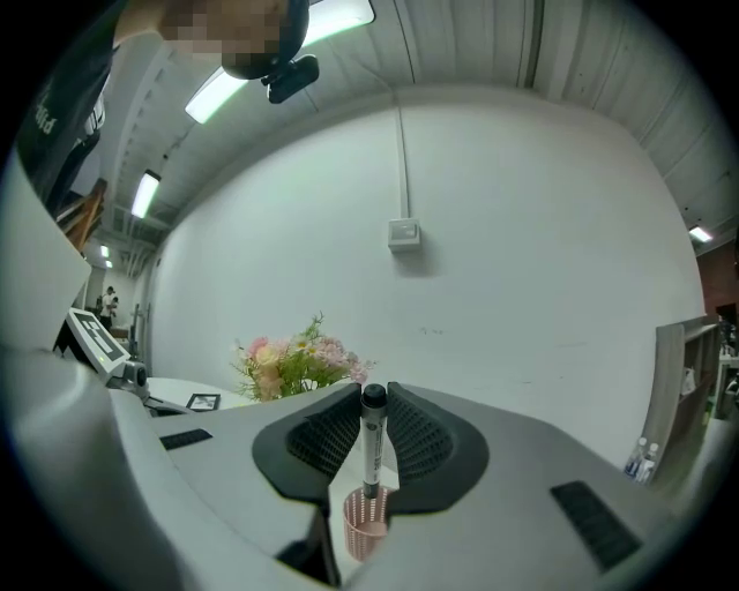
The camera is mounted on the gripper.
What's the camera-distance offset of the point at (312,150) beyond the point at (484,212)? approx. 326 millimetres
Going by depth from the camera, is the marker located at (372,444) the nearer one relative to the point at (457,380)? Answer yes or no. yes
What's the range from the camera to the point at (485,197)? approx. 455 millimetres
